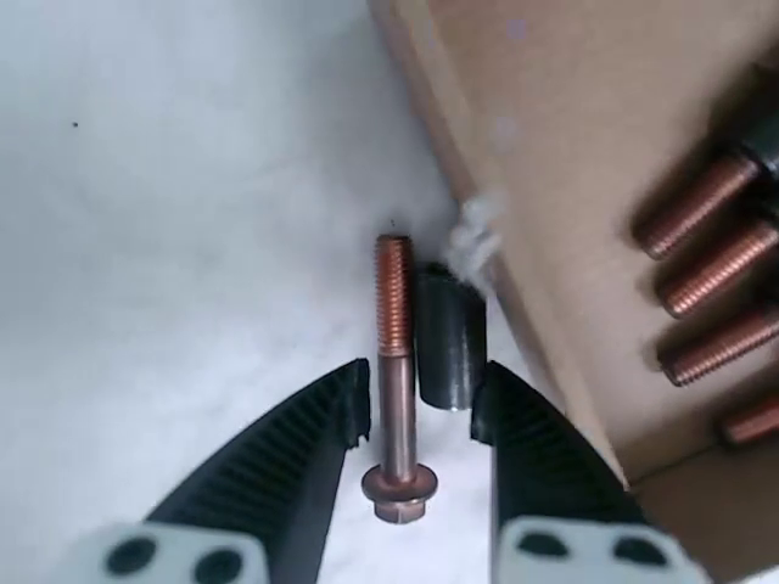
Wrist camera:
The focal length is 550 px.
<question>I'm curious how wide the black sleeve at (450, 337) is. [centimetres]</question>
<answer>1.7</answer>
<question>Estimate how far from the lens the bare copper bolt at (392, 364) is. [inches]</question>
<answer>5.3</answer>
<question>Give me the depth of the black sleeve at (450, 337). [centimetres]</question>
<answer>12.6</answer>
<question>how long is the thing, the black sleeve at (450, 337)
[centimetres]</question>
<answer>3.2</answer>
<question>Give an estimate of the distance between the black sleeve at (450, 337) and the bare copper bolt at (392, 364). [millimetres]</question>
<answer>18</answer>
